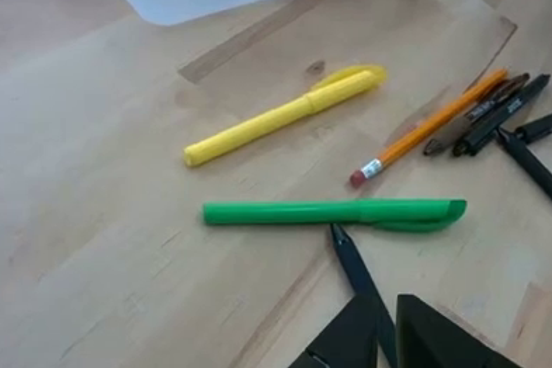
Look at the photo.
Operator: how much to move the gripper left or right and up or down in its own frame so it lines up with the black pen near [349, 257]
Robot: Left by 0.9 cm; down by 2.6 cm
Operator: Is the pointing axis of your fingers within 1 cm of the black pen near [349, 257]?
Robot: Nope
